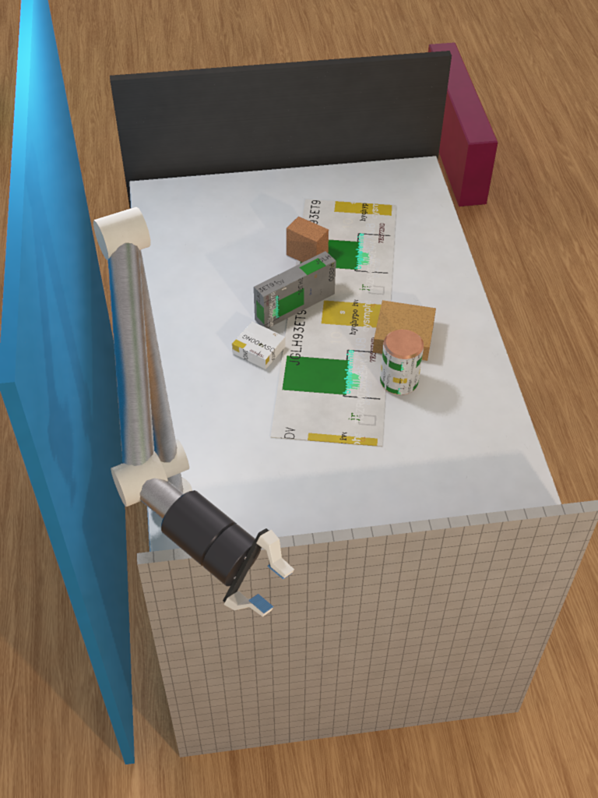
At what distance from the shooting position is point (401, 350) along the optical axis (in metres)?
1.89

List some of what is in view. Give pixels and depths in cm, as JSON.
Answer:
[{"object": "can", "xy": [401, 361], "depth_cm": 189.3}]

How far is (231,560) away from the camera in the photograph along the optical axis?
1277mm

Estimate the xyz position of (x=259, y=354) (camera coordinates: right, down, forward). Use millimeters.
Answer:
(-76, -86, 1994)

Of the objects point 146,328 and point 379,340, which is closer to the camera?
point 146,328

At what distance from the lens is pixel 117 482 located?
1.36m

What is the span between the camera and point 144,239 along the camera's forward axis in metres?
1.38

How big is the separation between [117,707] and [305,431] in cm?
64.1

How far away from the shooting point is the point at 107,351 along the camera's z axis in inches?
100.31

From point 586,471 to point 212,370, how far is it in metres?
1.16

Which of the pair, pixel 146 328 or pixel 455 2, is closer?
pixel 146 328

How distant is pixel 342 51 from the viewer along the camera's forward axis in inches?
154.89

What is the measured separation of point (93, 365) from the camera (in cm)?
219.2

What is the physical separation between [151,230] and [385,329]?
59.9 centimetres

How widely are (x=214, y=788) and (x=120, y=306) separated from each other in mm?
1226

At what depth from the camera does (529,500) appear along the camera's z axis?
1819mm

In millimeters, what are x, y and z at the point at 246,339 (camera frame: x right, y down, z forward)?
(-103, -116, 2019)

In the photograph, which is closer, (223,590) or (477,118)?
(223,590)
